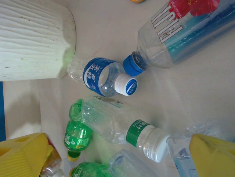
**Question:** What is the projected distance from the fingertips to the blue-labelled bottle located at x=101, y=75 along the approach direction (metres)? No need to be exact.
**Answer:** Approx. 0.14 meters.

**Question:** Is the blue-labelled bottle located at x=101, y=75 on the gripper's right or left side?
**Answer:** Left.

